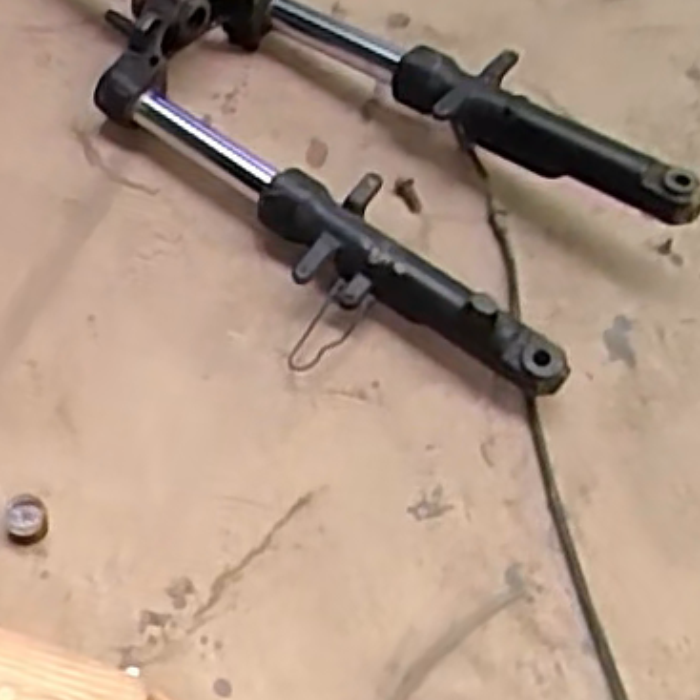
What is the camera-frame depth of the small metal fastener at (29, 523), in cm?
61.2
